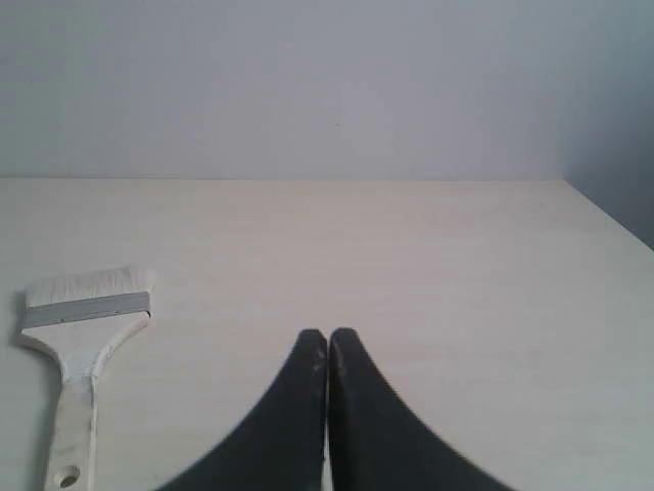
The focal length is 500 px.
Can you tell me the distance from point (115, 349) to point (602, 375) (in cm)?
38.2

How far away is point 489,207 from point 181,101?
0.414m

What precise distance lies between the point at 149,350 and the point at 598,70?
24.62 inches

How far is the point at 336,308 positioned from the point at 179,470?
0.191 meters

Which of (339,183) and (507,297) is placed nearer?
(507,297)

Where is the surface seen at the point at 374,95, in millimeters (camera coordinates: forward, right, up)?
(642, 62, 165)

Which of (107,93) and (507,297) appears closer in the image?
(507,297)

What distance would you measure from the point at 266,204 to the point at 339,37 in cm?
21.8

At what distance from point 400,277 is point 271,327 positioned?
14.7cm

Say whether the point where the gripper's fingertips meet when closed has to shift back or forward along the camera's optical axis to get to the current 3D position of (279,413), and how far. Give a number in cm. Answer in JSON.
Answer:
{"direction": "back", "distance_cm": 3.9}

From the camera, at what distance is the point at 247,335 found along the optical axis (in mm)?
416

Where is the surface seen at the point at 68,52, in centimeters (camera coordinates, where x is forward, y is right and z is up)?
(58.3, -29.4, 19.8)

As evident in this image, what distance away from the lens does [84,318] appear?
0.421 metres

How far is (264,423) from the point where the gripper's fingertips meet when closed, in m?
0.044

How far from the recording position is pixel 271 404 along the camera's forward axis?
0.083 metres

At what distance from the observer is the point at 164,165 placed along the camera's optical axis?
66.9 centimetres

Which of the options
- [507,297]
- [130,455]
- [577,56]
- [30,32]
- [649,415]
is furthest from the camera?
[577,56]

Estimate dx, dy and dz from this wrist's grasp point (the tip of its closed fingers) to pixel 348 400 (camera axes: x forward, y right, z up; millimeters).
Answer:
(-35, 2, 4)

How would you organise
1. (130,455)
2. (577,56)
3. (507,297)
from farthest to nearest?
1. (577,56)
2. (507,297)
3. (130,455)

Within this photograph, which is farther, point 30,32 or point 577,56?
point 577,56

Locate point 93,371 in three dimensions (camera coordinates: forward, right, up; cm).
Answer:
(37.0, -16.9, -10.7)

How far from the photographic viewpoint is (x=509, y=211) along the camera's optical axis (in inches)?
25.57

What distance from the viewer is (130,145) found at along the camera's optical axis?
2.131ft

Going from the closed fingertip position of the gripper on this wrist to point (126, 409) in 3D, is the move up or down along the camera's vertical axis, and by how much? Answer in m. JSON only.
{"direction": "down", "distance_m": 0.091}

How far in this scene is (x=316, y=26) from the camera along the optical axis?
0.590m

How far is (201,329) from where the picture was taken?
0.417 metres

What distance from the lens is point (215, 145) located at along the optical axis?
2.164ft
